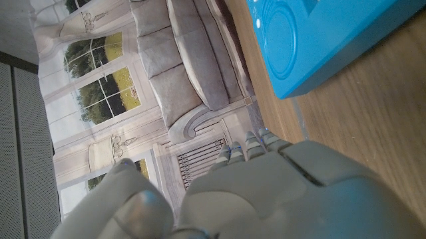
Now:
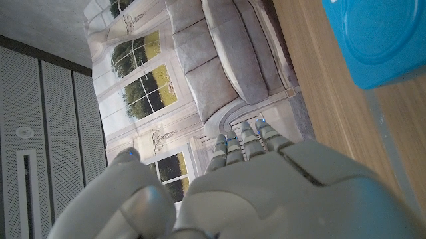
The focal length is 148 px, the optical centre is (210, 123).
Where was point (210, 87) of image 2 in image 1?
[174, 93]
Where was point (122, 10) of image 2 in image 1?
[80, 6]
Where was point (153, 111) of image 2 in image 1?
[113, 115]
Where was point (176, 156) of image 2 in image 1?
[138, 163]
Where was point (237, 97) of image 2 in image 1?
[201, 103]
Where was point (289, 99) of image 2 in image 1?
[247, 107]
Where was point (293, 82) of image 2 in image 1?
[251, 92]
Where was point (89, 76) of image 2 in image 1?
[34, 73]
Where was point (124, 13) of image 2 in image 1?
[83, 10]
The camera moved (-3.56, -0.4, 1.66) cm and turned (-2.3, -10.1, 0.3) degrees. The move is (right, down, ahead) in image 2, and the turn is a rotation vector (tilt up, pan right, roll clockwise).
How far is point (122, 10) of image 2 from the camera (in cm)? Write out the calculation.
Match in image 1: (80, 6)
Lens distortion: small, but non-square pixels can throw off triangulation
Depth by eye ≈ 76.0 cm
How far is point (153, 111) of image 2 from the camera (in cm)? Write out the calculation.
Match in image 1: (113, 115)
Lens distortion: small
Without the rotation = (113, 115) rotated by (2.3, 10.1, -0.3) degrees = (146, 110)
Shift in x = 146 − 153 = -7 px, too small to triangulate
Depth by eye ≈ 65.8 cm
